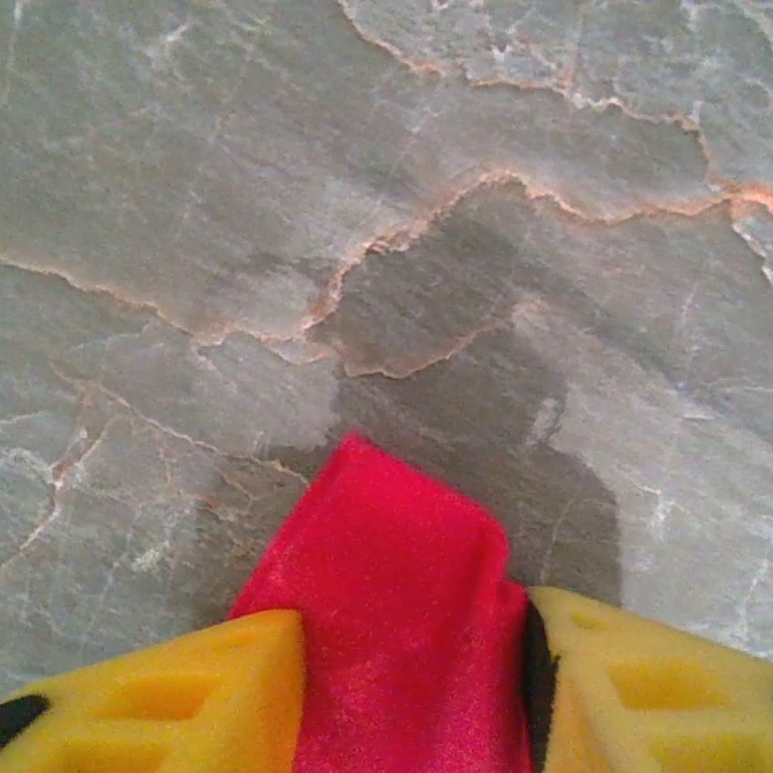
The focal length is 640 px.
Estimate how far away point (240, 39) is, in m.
0.085
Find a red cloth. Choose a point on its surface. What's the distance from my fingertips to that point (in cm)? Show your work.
Where the fingertips would meet: at (409, 622), depth ≈ 9.4 cm
Red cloth: at (388, 562), depth ≈ 8.7 cm
Ahead = object depth - fingertip depth = 8.7 - 9.4 = -0.7 cm
Right of the fingertips ≈ -0.3 cm
Down from the fingertips ≈ -1.1 cm
Total distance = sqrt(ahead^2 + right^2 + down^2) = sqrt((-0.7)^2 + (-0.3)^2 + (-1.1)^2) = 1.3 cm
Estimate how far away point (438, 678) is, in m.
0.085
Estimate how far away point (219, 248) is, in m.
0.089
